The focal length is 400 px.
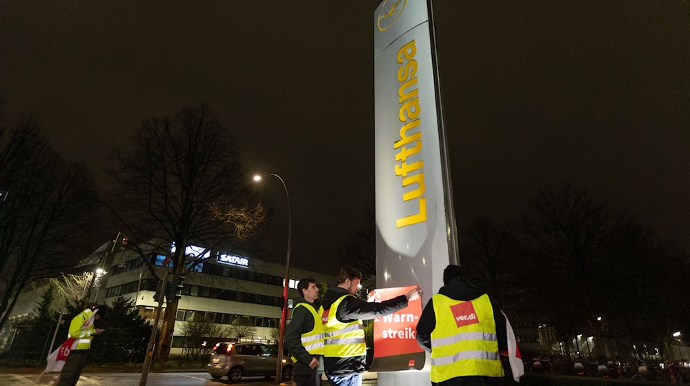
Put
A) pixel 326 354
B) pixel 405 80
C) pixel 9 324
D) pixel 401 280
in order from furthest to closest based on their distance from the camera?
pixel 9 324 > pixel 405 80 > pixel 401 280 > pixel 326 354

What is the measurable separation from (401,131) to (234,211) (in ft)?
48.8

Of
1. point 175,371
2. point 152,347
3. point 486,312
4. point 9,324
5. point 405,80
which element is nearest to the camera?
point 486,312

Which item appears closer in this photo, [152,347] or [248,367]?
[152,347]

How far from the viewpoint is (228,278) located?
53.2 m

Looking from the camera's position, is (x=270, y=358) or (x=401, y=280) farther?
(x=270, y=358)

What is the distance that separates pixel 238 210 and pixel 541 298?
20541 millimetres

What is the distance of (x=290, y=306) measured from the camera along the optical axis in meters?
66.1

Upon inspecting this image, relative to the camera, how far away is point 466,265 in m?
33.2

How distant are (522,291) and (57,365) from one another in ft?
94.9

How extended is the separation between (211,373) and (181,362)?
362 inches

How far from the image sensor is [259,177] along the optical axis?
18984 mm

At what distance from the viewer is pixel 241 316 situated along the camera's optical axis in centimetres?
5338

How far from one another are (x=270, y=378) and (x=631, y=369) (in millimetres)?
20089

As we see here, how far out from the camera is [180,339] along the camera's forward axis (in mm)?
47125

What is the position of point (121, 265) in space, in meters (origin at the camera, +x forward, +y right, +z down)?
(54.09, -30.28, 9.75)

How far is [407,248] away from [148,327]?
25.1 metres

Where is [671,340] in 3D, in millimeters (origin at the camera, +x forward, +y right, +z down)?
(29297, 23882, 10791)

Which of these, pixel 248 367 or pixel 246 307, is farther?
pixel 246 307

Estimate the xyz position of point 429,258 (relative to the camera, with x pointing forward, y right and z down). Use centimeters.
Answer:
(534, 113, 88)

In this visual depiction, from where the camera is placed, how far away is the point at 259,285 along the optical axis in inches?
2224

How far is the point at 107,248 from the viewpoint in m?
21.2

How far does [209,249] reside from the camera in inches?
907
